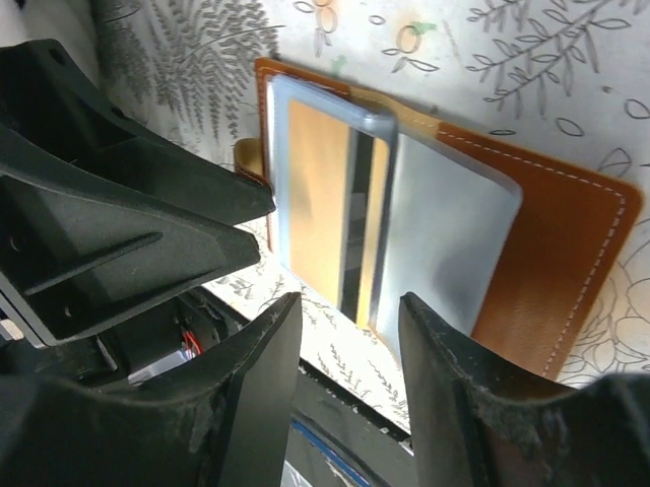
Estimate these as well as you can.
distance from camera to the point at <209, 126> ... 26 centimetres
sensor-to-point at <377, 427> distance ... 24 centimetres
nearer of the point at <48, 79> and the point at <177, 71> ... the point at <48, 79>
